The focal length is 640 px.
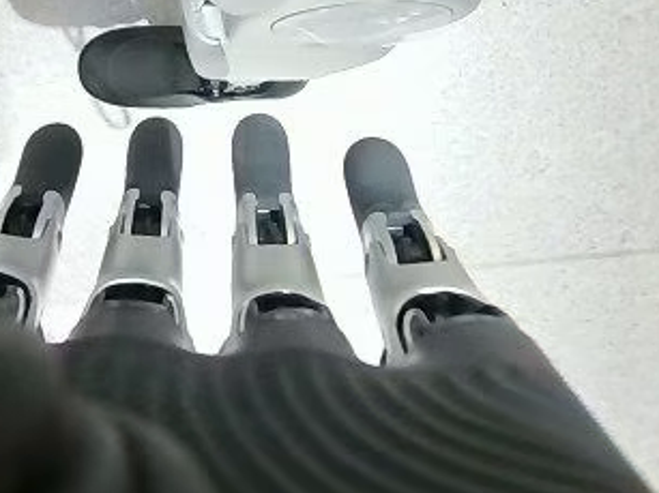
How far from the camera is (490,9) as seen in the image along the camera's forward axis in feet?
1.81

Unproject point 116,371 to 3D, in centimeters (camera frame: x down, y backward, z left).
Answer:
(1.4, -6.7, 2.2)

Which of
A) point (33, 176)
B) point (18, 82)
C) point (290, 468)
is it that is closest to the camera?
point (290, 468)

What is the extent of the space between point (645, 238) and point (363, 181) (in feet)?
1.85

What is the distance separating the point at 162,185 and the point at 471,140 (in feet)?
1.59

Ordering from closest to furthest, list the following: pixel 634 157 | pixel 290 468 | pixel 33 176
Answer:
1. pixel 290 468
2. pixel 33 176
3. pixel 634 157

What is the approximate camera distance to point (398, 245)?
0.10m

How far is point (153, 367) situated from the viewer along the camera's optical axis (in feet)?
0.23

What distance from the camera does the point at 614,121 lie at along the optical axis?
599mm

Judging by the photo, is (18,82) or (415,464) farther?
(18,82)

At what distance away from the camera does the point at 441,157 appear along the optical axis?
56.7 centimetres

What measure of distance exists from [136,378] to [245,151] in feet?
0.25

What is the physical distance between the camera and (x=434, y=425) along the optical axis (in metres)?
0.07

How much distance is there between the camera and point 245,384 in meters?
0.07

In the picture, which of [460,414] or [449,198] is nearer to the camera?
[460,414]

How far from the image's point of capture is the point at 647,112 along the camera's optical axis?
0.60 meters

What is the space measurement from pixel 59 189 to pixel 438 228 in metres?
0.49

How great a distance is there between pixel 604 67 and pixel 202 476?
60.1cm

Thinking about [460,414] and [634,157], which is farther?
[634,157]

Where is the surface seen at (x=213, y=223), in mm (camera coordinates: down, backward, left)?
(-17, -517, 92)

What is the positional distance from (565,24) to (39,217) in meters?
0.56

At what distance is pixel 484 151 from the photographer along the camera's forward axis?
0.58 m

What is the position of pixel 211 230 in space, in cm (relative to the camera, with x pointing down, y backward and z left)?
(-1.2, -51.7, 9.4)
